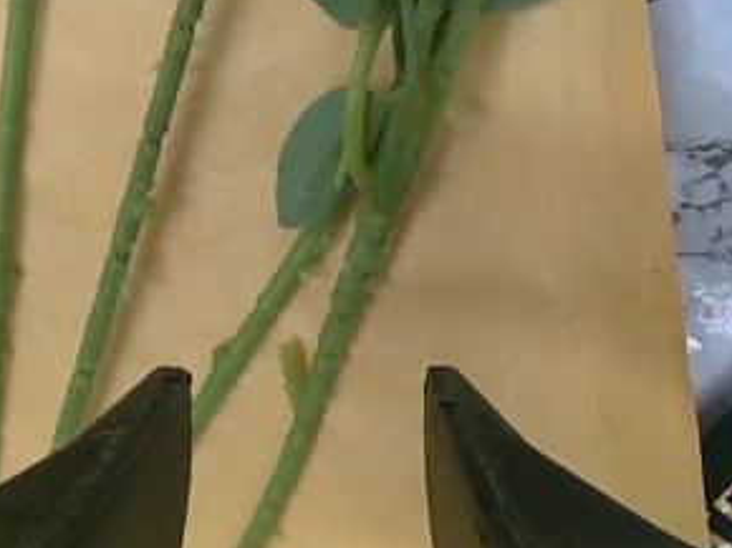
The camera sees the spot at pixel 102,82 at a depth of 19.3cm.
Seen from the camera, the spot at pixel 425,203 lies at a depth of 18.8cm.
Along the camera's viewing axis, the spot at pixel 289,268 is 19.5cm out.
In this photo, of the spot at pixel 723,458 and the spot at pixel 309,498, the more distant one is the spot at pixel 309,498.
